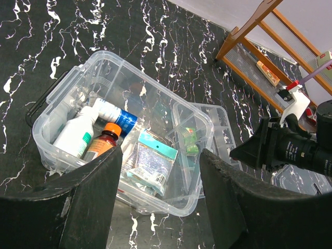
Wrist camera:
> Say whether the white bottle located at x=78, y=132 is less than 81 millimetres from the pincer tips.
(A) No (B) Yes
(A) No
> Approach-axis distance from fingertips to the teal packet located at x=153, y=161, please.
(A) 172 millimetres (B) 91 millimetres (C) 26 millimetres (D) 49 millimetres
(B) 91 millimetres
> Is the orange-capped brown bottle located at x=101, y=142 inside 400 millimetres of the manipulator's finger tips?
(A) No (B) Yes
(B) Yes
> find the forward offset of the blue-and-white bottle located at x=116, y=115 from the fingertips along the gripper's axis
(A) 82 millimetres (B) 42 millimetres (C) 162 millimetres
(C) 162 millimetres
